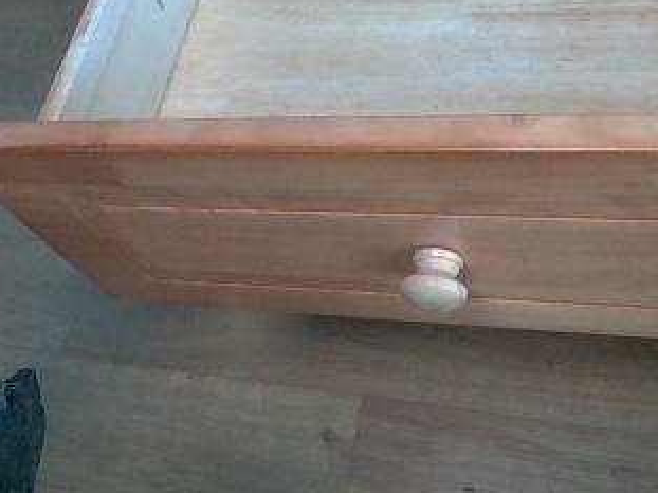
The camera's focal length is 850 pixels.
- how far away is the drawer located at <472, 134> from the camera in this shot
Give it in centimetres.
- 26 cm
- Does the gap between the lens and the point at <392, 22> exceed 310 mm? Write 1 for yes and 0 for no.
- 1
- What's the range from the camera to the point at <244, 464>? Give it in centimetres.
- 67 cm
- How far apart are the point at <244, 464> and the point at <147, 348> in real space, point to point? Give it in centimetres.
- 15 cm
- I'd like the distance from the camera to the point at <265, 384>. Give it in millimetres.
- 698 mm
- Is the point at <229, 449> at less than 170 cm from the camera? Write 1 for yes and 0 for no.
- 1
